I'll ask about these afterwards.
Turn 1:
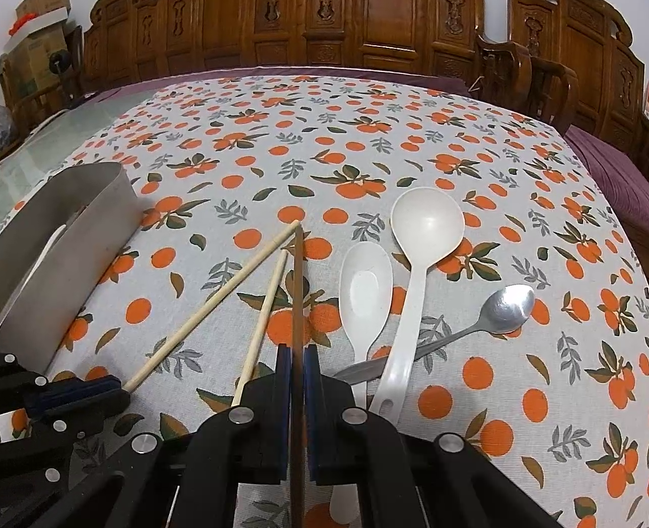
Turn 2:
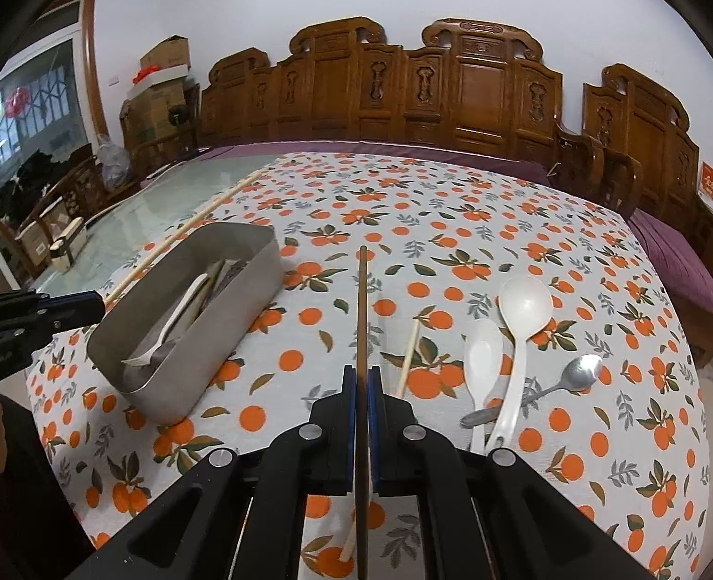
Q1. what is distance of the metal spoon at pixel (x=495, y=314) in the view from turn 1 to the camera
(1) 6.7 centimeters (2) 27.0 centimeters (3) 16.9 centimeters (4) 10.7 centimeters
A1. 3

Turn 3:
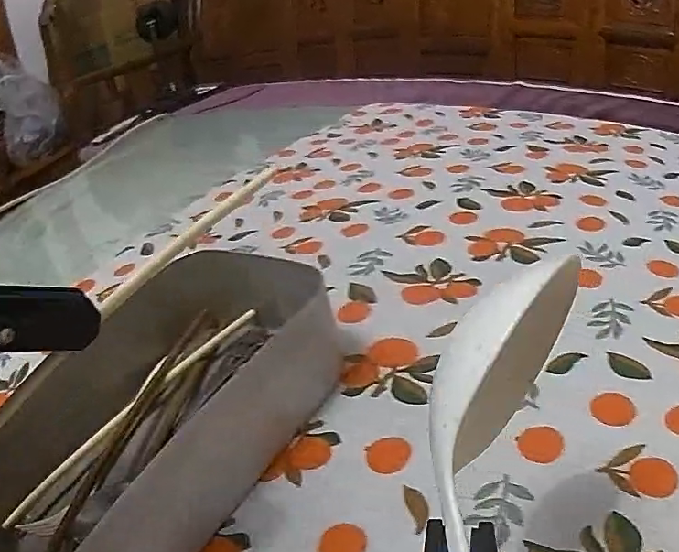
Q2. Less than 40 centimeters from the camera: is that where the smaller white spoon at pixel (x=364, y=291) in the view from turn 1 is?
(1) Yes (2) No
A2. 1

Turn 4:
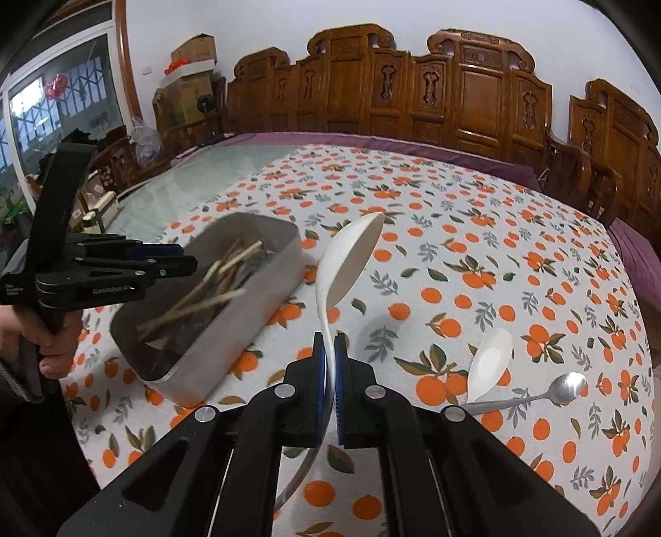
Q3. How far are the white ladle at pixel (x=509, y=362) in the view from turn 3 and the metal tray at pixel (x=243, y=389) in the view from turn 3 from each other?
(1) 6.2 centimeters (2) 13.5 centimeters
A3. 2

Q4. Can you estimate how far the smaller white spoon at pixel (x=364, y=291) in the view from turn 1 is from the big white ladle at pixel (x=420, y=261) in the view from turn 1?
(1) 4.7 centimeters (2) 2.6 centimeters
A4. 1

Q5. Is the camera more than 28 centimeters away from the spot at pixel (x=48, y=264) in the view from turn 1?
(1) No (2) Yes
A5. 1

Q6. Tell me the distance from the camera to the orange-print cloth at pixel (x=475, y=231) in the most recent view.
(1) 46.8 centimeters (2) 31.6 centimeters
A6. 2

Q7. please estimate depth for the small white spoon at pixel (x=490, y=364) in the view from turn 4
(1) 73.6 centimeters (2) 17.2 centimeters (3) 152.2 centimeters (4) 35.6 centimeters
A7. 2

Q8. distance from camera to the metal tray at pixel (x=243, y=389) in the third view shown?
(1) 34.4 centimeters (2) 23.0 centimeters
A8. 2

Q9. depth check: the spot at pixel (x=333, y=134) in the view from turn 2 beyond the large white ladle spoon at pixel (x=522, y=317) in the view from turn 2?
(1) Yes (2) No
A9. 1

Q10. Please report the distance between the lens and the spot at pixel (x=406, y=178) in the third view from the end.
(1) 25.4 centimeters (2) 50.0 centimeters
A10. 2

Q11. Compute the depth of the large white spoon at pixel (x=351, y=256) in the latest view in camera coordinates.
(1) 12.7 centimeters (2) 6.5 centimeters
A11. 1

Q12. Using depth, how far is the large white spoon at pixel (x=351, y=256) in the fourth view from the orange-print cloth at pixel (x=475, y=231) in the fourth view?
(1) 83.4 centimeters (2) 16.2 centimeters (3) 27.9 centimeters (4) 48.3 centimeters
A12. 3

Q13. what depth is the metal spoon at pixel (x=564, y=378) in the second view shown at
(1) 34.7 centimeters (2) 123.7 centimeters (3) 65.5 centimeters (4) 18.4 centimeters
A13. 4

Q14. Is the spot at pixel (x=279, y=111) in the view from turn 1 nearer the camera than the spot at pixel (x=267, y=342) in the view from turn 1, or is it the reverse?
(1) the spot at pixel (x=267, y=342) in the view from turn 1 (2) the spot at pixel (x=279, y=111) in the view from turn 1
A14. 1

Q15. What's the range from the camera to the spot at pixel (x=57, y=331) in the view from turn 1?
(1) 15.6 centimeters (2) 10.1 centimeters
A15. 1

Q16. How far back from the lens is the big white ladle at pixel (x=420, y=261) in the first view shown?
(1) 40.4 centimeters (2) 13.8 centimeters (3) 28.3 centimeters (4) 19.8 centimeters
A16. 4

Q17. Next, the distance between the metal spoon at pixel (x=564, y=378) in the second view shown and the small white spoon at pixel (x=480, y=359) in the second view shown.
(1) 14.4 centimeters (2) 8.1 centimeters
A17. 2

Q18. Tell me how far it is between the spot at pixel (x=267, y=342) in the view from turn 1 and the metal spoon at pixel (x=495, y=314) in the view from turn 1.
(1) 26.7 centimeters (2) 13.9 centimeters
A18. 2

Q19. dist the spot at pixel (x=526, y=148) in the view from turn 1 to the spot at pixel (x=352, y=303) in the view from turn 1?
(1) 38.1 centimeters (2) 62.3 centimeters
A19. 1

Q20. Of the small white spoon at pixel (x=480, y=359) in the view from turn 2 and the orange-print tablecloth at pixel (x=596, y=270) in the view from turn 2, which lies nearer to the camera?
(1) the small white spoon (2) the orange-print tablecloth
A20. 1

